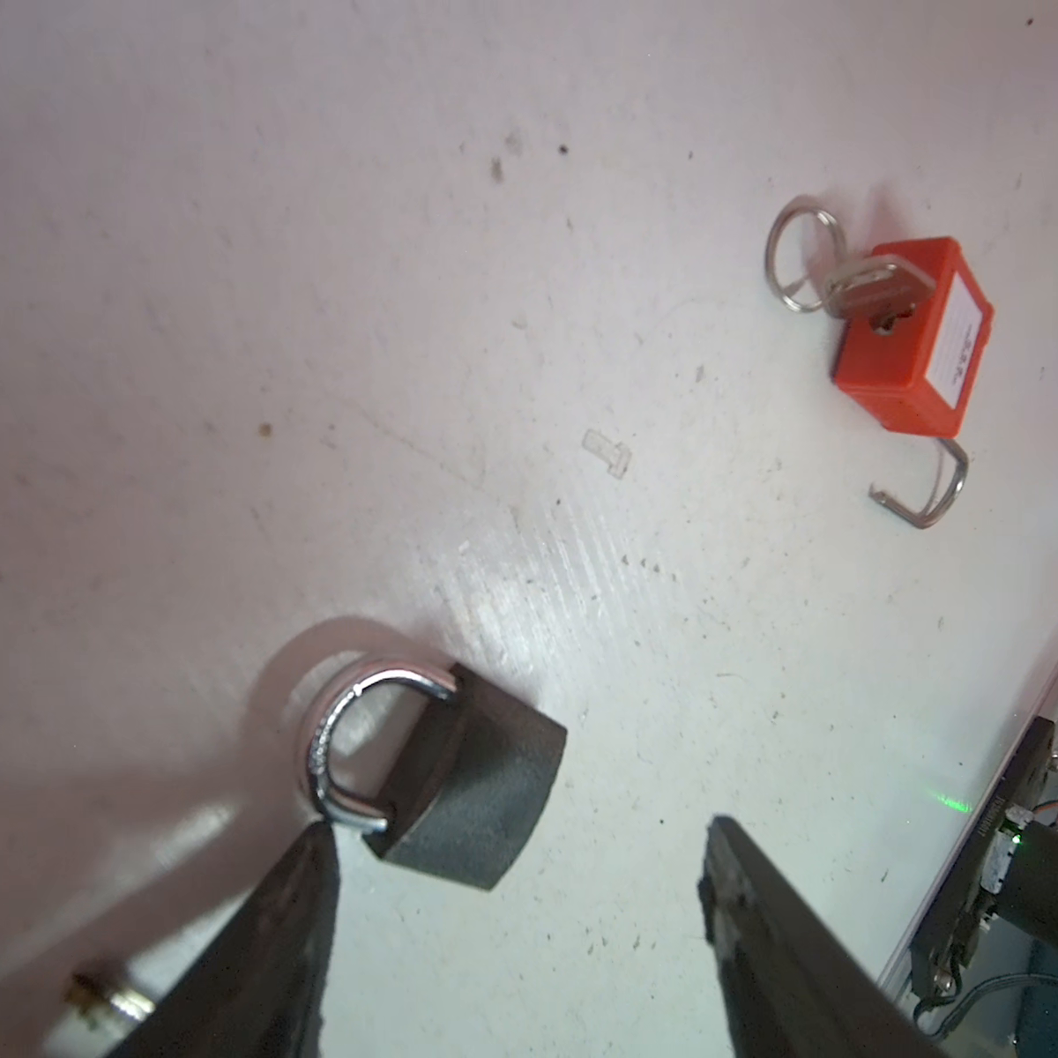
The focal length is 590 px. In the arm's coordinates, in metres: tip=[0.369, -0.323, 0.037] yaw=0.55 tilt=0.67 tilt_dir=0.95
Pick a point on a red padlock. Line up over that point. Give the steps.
Red padlock: pixel (916, 338)
Spot straight below the gripper: (472, 815)
Offset right in the image ≈ 0.130 m
Offset up in the image ≈ 0.081 m
Image right, in the arm's axes = (cos(yaw), sin(yaw)) = (cos(0.55), sin(0.55)) = (0.853, 0.523)
Image up, in the arm's axes = (-sin(yaw), cos(yaw)) = (-0.523, 0.853)
Move = offset right · image right + offset up · image up = 0.130 · (0.853, 0.523) + 0.081 · (-0.523, 0.853) = (0.069, 0.137) m
Goal = tip + move = (0.369, -0.323) + (0.069, 0.137) = (0.438, -0.186) m
Distance to move = √(0.069² + 0.137²) = 0.153 m
Already lined up (within 0.02 m)? 0.153 ≥ 0.02, so no
